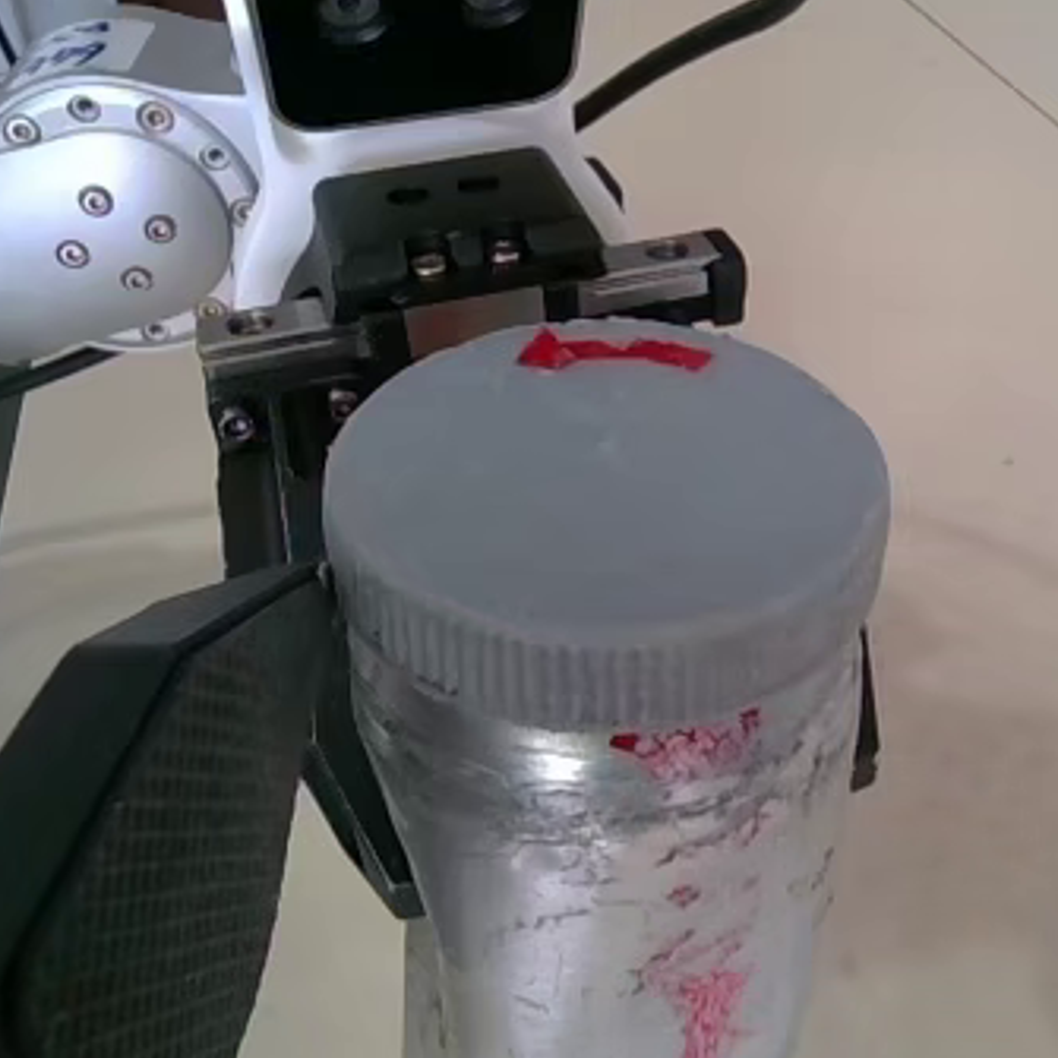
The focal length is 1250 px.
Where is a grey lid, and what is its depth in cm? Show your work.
Position in the image: (592, 541)
Edge pixels: (326, 525), (885, 525)
Span in pixels = 885 - 326 = 559 px
Actual span ≈ 4.4 cm
Depth = focal length · actual span / span in pixels = 1250 · 4.4 / 559 = 9.8 cm
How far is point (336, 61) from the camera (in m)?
0.159
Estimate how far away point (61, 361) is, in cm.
28.2
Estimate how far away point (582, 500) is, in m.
0.100
